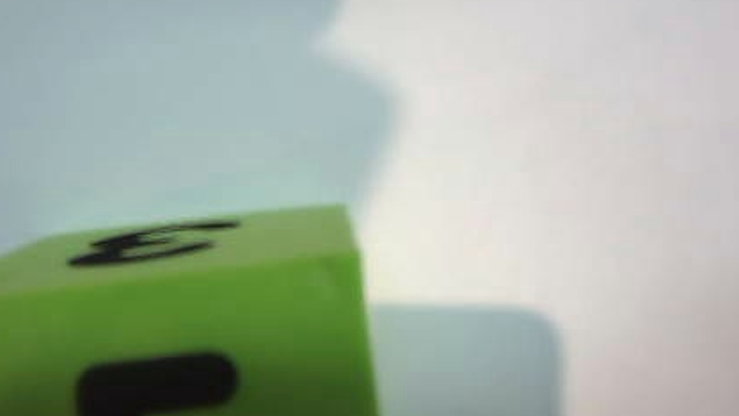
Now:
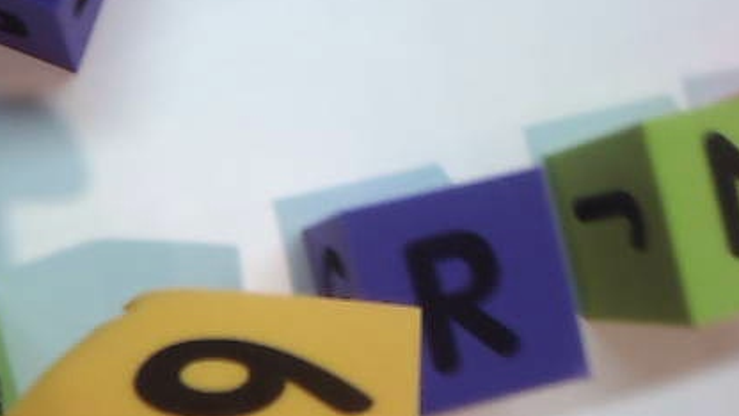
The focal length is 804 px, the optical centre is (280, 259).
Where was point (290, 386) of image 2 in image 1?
out of view
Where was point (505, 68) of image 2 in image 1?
out of view
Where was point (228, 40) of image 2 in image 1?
out of view
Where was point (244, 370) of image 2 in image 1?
out of view
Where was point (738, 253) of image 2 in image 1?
out of view
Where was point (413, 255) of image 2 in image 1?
out of view
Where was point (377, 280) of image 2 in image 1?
out of view
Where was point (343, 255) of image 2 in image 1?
out of view
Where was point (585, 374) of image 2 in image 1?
out of view
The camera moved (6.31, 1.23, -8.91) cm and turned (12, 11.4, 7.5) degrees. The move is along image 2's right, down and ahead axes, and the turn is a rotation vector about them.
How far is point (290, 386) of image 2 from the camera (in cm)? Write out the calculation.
Same point in image 1: out of view, so can't triangulate
Depth ≈ 10.6 cm
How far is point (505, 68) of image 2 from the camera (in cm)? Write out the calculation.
Same point in image 1: out of view, so can't triangulate
Depth ≈ 24.5 cm
